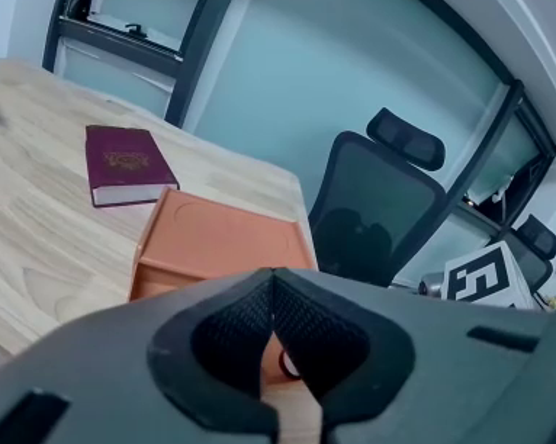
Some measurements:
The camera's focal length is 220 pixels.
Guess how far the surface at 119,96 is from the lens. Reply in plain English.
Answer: About 88.5 cm from the camera.
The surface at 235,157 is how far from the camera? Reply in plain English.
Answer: 69.5 cm.
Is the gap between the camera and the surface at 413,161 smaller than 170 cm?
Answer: Yes
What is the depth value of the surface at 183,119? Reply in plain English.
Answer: The camera is 93.8 cm from the surface at 183,119.
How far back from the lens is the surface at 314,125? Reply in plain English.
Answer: Its depth is about 101.9 cm.
